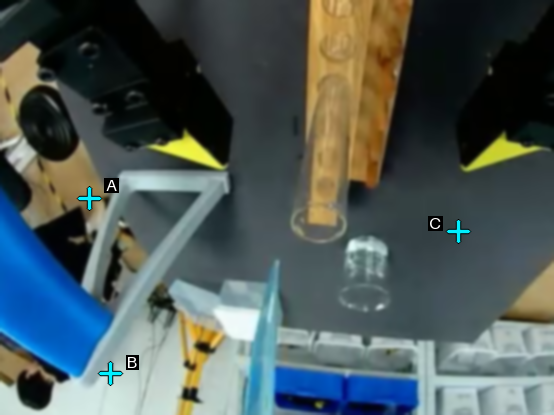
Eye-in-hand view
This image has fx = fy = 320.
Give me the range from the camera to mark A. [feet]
5.8

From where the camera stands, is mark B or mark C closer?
mark C

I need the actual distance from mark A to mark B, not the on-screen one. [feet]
5.0

